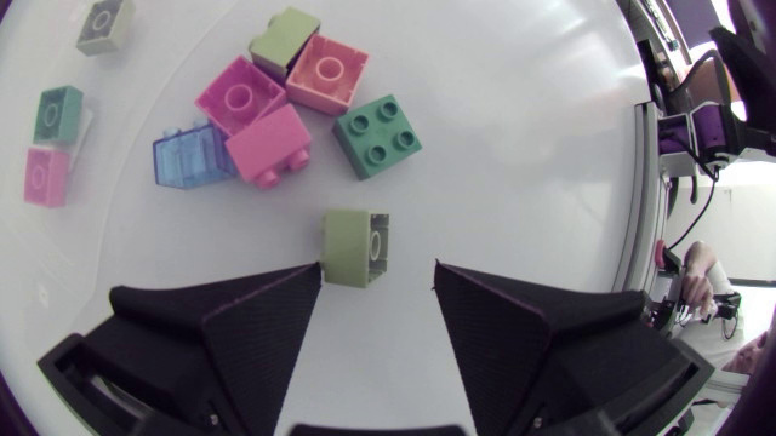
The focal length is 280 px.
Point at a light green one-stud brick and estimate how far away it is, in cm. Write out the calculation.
Location: (354, 260)
Edges: (352, 285), (357, 209)
Size in pixels = √((357 − 352)² + (285 − 209)²) = 76 px
Physical size ≈ 3.2 cm
Depth = focal length × physical size ÷ size in pixels = 280 × 3.2 ÷ 76 = 11.8 cm
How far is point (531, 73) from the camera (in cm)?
18.3
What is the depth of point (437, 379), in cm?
15.4
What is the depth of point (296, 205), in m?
0.133
